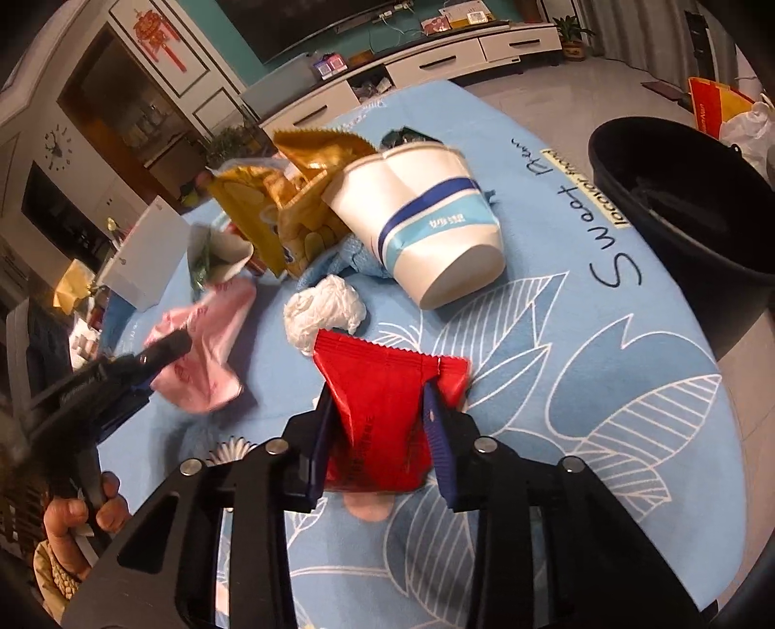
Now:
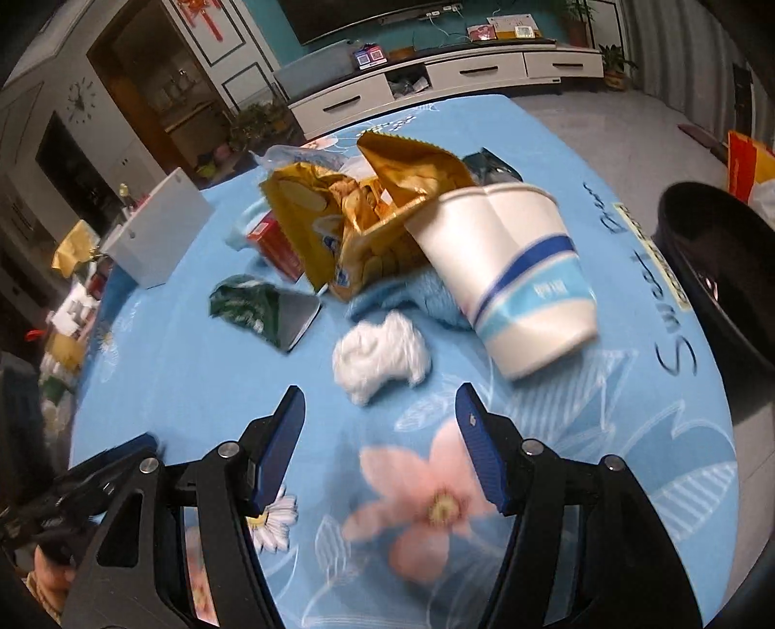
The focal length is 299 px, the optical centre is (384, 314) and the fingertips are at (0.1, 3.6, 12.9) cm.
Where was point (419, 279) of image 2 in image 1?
[345, 242]
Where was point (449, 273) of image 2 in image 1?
[356, 226]
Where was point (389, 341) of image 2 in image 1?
[323, 296]
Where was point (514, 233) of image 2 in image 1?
[411, 184]
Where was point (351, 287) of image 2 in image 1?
[297, 262]
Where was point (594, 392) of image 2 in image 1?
[523, 315]
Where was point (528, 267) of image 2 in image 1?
[426, 208]
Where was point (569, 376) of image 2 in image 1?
[495, 304]
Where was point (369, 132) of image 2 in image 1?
[277, 134]
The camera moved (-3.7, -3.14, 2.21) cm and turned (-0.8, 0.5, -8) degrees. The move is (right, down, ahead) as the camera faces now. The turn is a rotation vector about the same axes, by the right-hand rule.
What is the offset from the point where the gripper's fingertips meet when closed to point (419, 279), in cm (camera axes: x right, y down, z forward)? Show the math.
In image 1: (345, 242)
Lens distortion: small
Without the rotation = (345, 242) rotated by (0.8, -0.5, 8) degrees = (353, 233)
Shift in x = 353 - 419 = -66 px
Pixels from centre = 353 - 384 = -31 px
Depth = (focal length * move right - pixels from centre * move ahead) / shift = (299 * (-3.7) - (-31) * 2.21) / (-66) = (-1106.3 - (-68.51)) / (-66) = -1037.79 / (-66) = 15.7 cm
Right of the camera = (x - centre x) * depth / focal length = (419 - 384) * 15.7 / 299 = 1.8 cm
Down from the camera = (y - centre y) * depth / focal length = (279 - 314) * 15.7 / 299 = -1.8 cm
From the fingertips = (right, down, depth) - fingertips = (1.8, -1.8, 15.7) - (0.1, 3.6, 12.9) = (1.7, -5.4, 2.8) cm
Between the fingers? no
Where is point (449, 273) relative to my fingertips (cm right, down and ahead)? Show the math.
In image 1: (356, 226)
Lens distortion: small
Without the rotation = (356, 226) rotated by (0.8, -0.5, 8) degrees = (366, 218)
Shift in x = 366 - 449 = -83 px
Pixels from centre = 366 - 384 = -18 px
Depth = (focal length * move right - pixels from centre * move ahead) / shift = (299 * (-3.7) - (-18) * 2.21) / (-83) = (-1106.3 - (-39.78)) / (-83) = -1066.52 / (-83) = 12.8 cm
Right of the camera = (x - centre x) * depth / focal length = (449 - 384) * 12.8 / 299 = 2.8 cm
Down from the camera = (y - centre y) * depth / focal length = (273 - 314) * 12.8 / 299 = -1.8 cm
From the fingertips = (right, down, depth) - fingertips = (2.8, -1.8, 12.8) - (0.1, 3.6, 12.9) = (2.7, -5.4, -0.1) cm
Between the fingers? no
